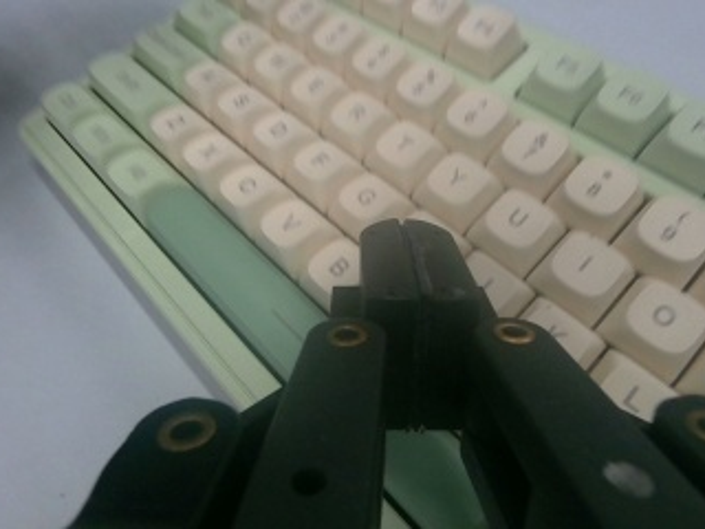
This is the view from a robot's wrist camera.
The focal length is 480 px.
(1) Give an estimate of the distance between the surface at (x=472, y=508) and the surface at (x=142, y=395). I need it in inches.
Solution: Best guess: 3.9 inches.
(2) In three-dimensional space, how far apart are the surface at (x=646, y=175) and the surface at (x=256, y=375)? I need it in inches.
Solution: 4.3 inches or so.
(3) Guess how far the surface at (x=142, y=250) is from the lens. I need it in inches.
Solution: Roughly 5.3 inches from the viewpoint.
